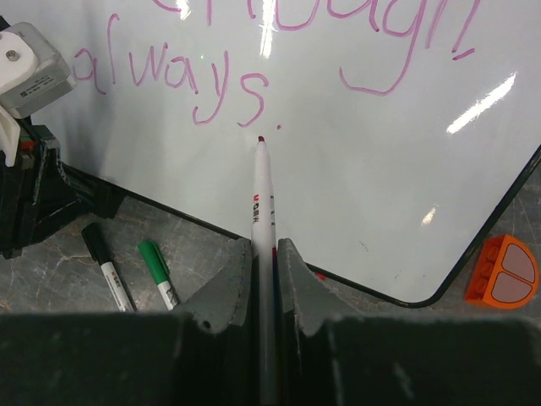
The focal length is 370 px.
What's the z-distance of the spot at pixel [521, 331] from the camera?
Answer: Roughly 35 mm.
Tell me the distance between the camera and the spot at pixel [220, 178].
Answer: Roughly 297 mm.
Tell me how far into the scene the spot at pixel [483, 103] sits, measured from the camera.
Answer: Roughly 221 mm.
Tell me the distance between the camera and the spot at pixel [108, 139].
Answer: Roughly 308 mm.
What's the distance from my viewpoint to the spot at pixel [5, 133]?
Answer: Roughly 209 mm.
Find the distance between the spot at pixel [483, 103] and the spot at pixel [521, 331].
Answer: Roughly 226 mm.
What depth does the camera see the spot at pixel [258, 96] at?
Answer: Roughly 258 mm.
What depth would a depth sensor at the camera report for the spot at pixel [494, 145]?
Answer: Roughly 229 mm.
